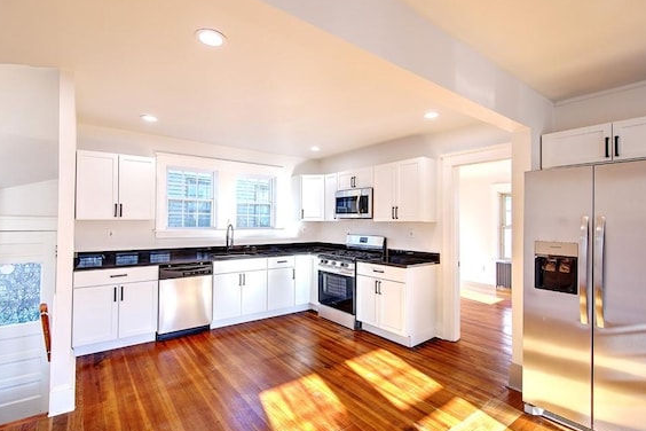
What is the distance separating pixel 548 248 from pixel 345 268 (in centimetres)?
246

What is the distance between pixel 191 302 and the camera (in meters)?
3.90

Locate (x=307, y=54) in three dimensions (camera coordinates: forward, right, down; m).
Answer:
(2.05, -0.10, -1.06)

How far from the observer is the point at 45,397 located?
159 inches

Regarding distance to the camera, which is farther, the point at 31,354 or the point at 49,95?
the point at 31,354

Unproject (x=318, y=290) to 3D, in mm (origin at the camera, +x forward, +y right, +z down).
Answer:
(4736, -60, 1139)

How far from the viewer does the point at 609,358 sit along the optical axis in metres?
1.96

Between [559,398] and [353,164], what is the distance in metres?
3.76

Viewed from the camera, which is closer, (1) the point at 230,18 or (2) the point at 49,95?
(1) the point at 230,18

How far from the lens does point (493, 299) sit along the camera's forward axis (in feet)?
18.8

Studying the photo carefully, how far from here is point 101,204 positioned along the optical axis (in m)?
3.61

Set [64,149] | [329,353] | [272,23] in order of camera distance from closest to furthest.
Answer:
[272,23], [64,149], [329,353]

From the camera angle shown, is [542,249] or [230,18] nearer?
[230,18]

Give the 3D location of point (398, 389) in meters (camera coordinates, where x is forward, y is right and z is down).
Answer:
(2.66, 0.64, 1.48)

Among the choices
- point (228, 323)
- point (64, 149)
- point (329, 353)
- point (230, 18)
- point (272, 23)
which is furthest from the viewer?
point (228, 323)

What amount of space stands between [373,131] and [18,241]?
4.56 metres

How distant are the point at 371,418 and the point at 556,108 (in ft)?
10.2

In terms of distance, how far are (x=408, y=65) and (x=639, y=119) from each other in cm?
186

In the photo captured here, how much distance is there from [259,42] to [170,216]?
323 centimetres

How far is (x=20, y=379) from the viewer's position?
3.88 metres

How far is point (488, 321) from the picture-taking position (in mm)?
4498

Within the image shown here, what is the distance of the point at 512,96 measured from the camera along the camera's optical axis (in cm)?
236

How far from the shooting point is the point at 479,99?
2.08 metres
